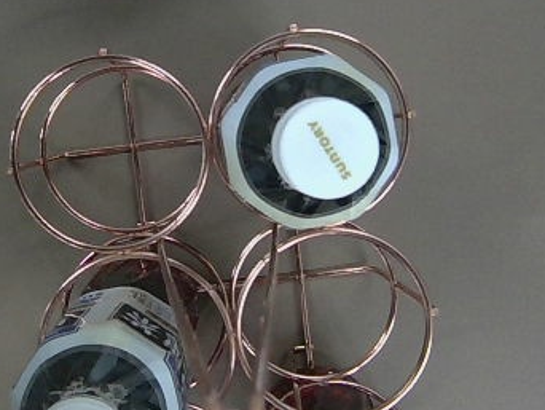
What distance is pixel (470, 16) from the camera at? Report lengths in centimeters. 42.3 centimeters
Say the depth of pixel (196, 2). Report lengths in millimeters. 413 millimeters
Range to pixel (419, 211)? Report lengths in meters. 0.426 meters
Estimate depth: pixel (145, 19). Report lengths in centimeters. 41.1 centimeters
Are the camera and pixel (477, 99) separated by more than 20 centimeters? Yep
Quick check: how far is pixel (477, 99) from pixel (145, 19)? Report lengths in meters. 0.191 meters
